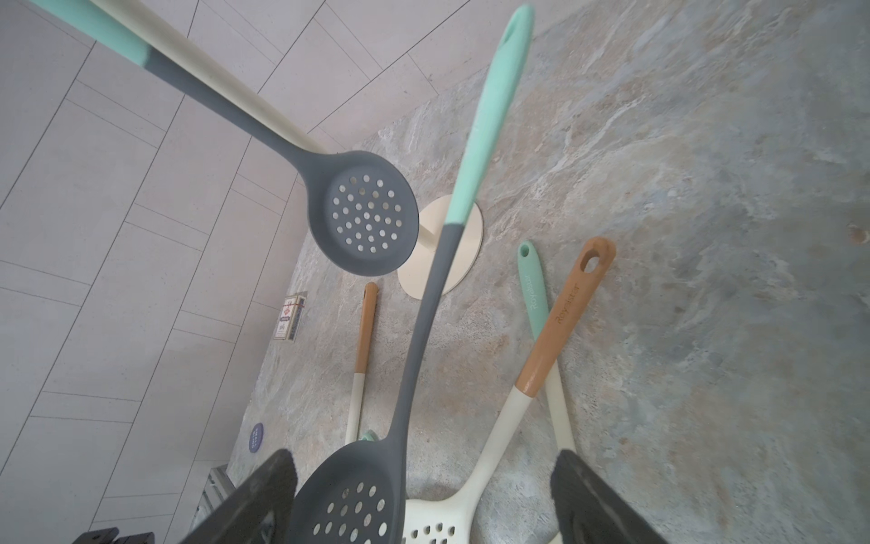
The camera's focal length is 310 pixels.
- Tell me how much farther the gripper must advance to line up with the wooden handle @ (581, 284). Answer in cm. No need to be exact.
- 15 centimeters
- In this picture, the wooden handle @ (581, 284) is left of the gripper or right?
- Right
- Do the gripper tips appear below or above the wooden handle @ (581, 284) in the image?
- Below
